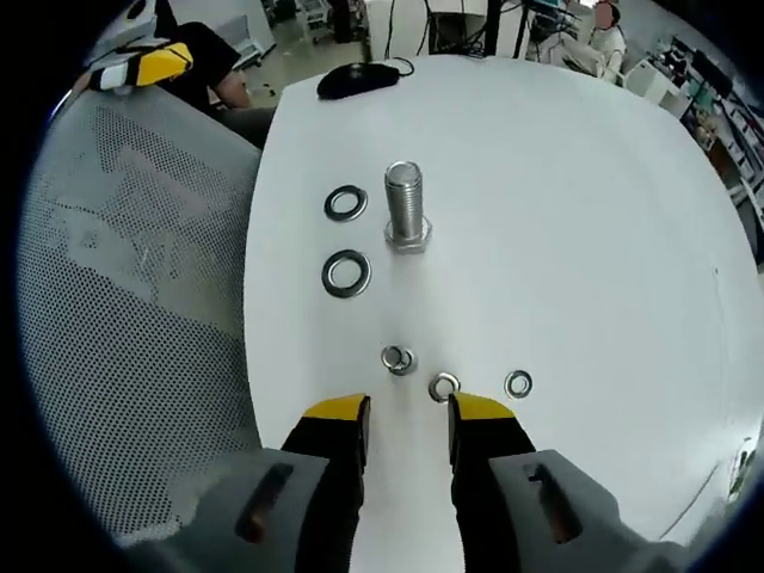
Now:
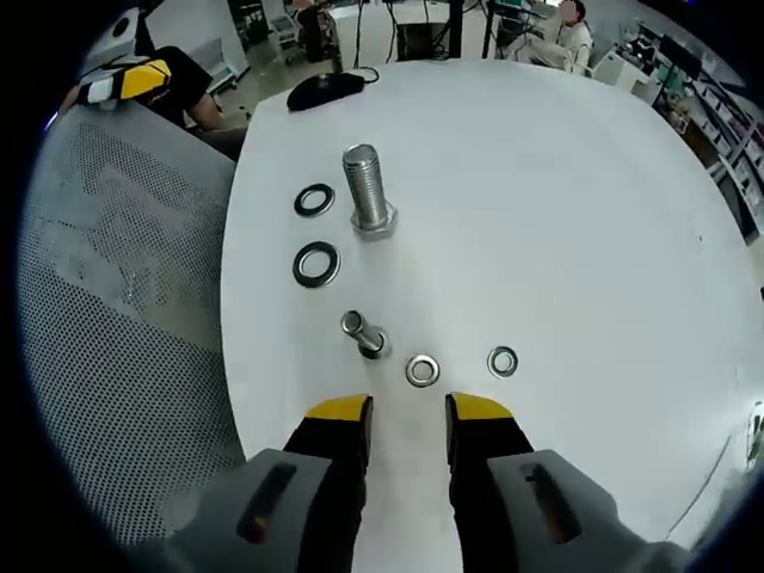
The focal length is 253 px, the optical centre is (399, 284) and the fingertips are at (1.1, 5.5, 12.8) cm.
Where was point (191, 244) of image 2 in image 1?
[212, 228]
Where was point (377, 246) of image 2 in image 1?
[409, 260]
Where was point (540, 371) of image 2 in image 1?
[550, 394]
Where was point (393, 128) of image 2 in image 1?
[427, 129]
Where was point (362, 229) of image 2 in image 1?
[395, 243]
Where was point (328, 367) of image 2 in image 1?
[353, 375]
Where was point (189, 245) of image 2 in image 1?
[210, 229]
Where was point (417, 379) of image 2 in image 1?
[439, 394]
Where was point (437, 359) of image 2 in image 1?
[458, 377]
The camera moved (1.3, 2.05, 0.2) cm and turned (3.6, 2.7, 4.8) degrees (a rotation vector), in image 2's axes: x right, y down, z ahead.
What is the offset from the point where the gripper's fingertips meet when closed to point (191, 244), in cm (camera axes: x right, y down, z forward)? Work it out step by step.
In image 1: (212, 228)
Lens distortion: too large to triangulate
Depth by eye ≈ 17.8 cm
Right of the camera ≈ -19.8 cm
Down from the camera ≈ -3.8 cm
From the fingertips = (right, down, depth) − fingertips = (-19.8, -3.8, 17.8) − (1.1, 5.5, 12.8) = (-20.9, -9.3, 5.0) cm
Between the fingers? no
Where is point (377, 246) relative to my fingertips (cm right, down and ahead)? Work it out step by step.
In image 1: (409, 260)
Lens distortion: small
Without the rotation = (409, 260) rotated by (-3.6, -2.7, -4.8) degrees = (396, 276)
Shift in y = 276 − 246 = 30 px
Pixels from centre = 276 − 284 = -8 px
Depth = (focal length × move down − pixels from centre × move ahead) / shift = (253 × 2.05 − (-8) × 0.2) / 30 = (518.65 − (-1.6)) / 30 = 520.25 / 30 = 17.3 cm
Right of the camera = (x − centre x) × depth / focal length = (377 − 399) × 17.3 / 253 = -1.5 cm
Down from the camera = (y − centre y) × depth / focal length = (246 − 284) × 17.3 / 253 = -2.6 cm
From the fingertips = (right, down, depth) − fingertips = (-1.5, -2.6, 17.3) − (1.1, 5.5, 12.8) = (-2.6, -8.1, 4.5) cm
Between the fingers? no
